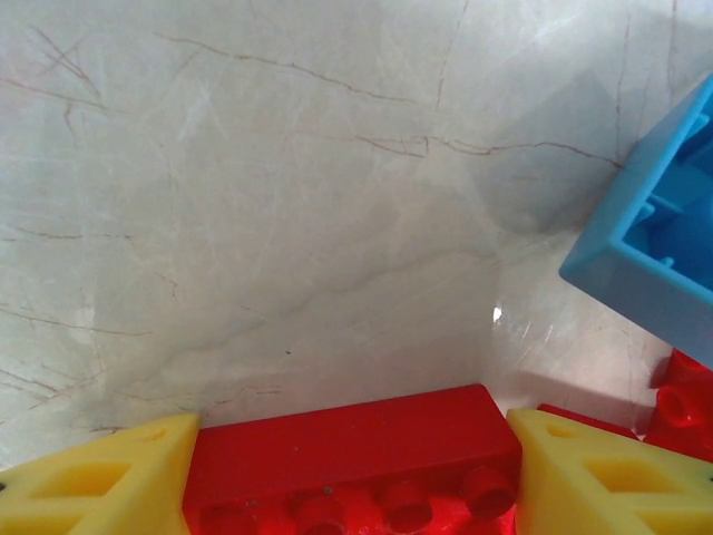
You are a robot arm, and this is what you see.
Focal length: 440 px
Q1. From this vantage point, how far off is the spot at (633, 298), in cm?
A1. Roughly 6.3 cm.

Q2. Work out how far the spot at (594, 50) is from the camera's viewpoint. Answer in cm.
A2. Roughly 7.1 cm.

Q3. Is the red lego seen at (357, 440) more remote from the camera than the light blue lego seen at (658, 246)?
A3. Yes.

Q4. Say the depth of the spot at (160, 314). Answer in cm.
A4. Roughly 8.0 cm.

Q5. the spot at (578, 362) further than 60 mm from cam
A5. Yes.

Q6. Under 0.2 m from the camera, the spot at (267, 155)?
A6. Yes.

